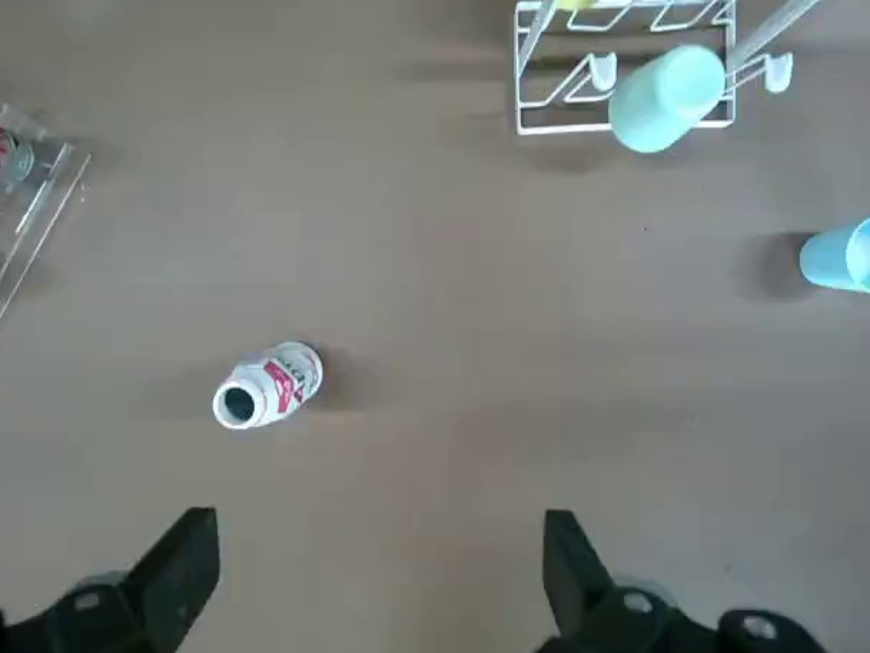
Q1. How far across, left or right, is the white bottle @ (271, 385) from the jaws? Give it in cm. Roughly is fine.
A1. left by 12 centimeters

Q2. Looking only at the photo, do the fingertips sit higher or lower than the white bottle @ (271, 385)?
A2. lower

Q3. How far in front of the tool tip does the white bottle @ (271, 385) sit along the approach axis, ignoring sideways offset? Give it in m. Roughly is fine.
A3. roughly 0.30 meters

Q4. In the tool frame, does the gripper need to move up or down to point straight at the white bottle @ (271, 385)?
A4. down

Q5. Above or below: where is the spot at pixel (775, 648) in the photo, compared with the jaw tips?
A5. below

